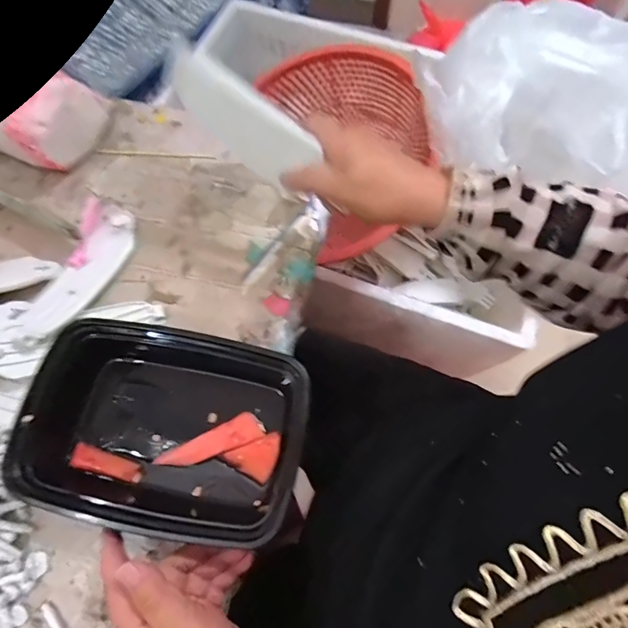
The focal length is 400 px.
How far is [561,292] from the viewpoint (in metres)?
0.305

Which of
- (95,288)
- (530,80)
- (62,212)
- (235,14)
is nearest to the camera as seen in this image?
(95,288)

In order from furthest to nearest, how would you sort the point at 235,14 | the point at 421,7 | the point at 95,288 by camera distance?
the point at 421,7 > the point at 235,14 > the point at 95,288

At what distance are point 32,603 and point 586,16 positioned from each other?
914mm

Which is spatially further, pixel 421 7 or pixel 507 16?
pixel 421 7

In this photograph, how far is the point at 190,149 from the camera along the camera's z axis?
472 mm

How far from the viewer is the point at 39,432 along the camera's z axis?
0.308m

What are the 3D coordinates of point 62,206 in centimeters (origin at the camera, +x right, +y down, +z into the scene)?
(-28.4, -12.1, 44.7)

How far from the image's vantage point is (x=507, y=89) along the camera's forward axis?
20.69 inches

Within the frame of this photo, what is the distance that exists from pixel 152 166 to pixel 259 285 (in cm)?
20.5

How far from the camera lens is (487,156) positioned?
0.561m

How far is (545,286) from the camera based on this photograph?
1.016 feet

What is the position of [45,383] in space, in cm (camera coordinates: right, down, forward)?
(-21.5, 5.6, 31.8)

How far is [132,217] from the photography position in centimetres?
42.6

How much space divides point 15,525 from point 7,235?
29.8cm

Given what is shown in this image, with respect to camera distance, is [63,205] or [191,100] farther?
[63,205]

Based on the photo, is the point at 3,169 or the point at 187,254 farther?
the point at 3,169

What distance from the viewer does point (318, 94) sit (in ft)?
2.472

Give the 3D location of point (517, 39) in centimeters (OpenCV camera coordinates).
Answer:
(26.3, -35.4, 51.1)

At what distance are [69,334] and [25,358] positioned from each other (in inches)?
2.47

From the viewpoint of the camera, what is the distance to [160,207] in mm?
441

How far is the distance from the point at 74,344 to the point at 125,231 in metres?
0.148

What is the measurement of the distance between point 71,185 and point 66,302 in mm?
162
